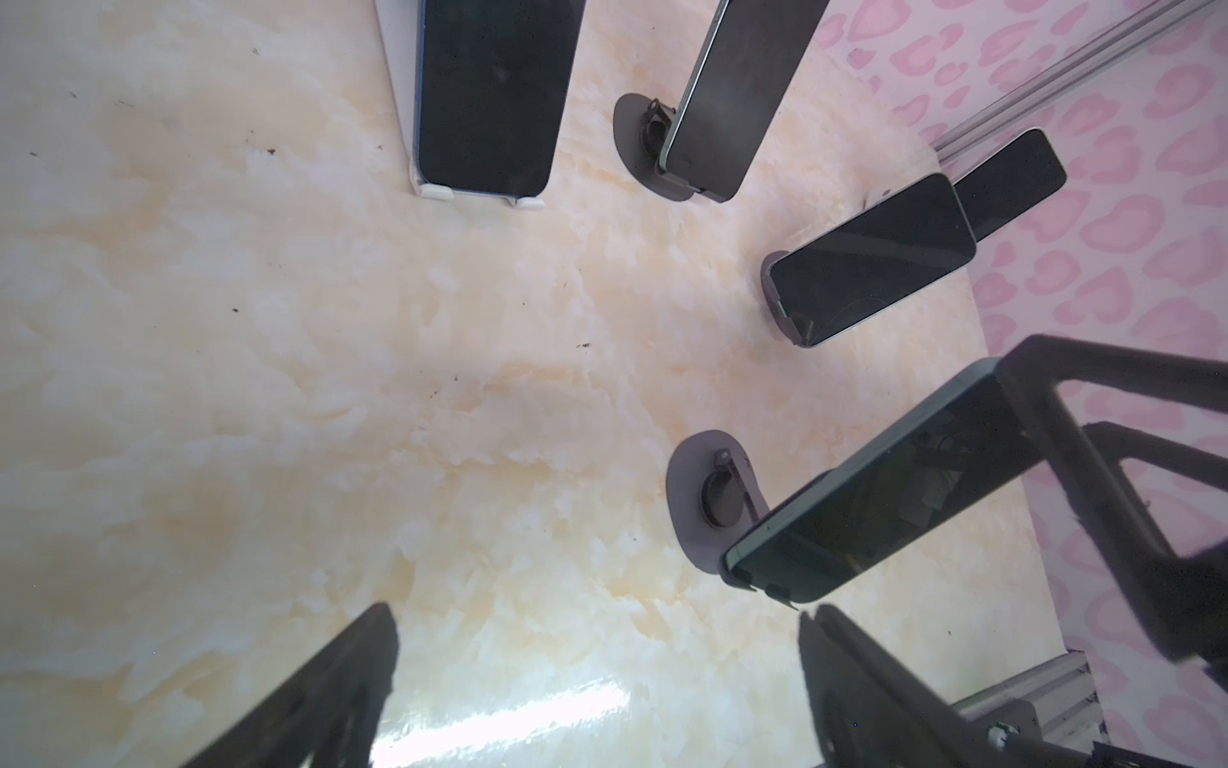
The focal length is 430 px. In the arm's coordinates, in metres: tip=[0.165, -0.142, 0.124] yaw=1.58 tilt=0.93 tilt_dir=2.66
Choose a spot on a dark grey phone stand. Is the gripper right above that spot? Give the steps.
Dark grey phone stand: at (641, 116)
Where the gripper would land: (450, 586)
Gap right in the image ≈ 0.112 m
Gap up in the image ≈ 0.307 m
Image right, in the arm's axes = (cos(yaw), sin(yaw)) = (cos(1.58), sin(1.58)) = (-0.009, 1.000)
Image up, in the arm's axes = (-sin(yaw), cos(yaw)) = (-1.000, -0.009)
Move = gap right · image right + gap up · image up = 0.112 · (-0.009, 1.000) + 0.307 · (-1.000, -0.009) = (-0.308, 0.109) m
Goal = tip + move = (0.165, -0.142) + (-0.308, 0.109) = (-0.143, -0.033) m
Length of the move = √((-0.308)² + 0.109²) = 0.327 m
Lined up (within 0.02 m)? 0.327 ≥ 0.02, so no
